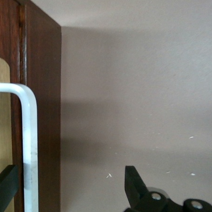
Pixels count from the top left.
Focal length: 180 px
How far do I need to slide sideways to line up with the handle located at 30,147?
left: 1.3 inches
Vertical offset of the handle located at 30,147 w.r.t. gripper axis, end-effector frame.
up: 1.2 inches
